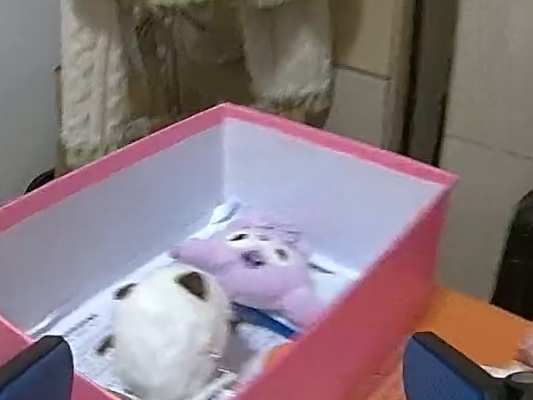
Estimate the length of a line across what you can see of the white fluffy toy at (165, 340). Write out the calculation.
Physical size: about 6.7 cm
Endpoints: (113, 334), (225, 347)
Size in the image = sqrt((225 - 113)^2 + (347 - 334)^2) = 113 px
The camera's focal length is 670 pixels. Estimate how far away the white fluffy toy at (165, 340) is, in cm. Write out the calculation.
Depth = focal length * physical size / size in the image = 670 * 6.7 / 113 = 39.7 cm
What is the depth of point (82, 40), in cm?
108.0
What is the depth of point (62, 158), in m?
1.762
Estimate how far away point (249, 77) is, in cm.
147.8
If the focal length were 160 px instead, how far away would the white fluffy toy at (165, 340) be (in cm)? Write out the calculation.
Depth = focal length * physical size / size in the image = 160 * 6.7 / 113 = 9.5 cm
